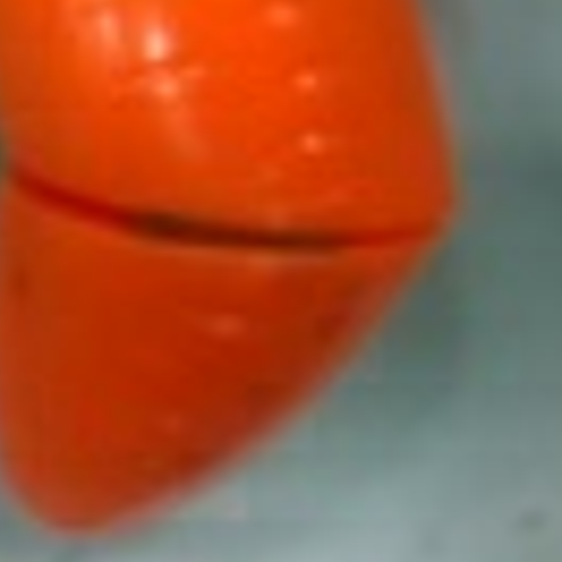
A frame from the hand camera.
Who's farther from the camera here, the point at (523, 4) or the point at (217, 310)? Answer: That's the point at (523, 4).
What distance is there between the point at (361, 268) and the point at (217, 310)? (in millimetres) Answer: They're about 11 mm apart.
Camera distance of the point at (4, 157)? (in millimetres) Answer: Approximately 99 mm.
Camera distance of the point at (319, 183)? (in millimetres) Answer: That's 91 mm.
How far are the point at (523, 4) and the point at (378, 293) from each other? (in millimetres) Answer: Roughly 41 mm.
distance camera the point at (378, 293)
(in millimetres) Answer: Roughly 97 mm from the viewpoint.
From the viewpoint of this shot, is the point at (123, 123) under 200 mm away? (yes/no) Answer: Yes.
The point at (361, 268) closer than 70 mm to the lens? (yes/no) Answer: No.
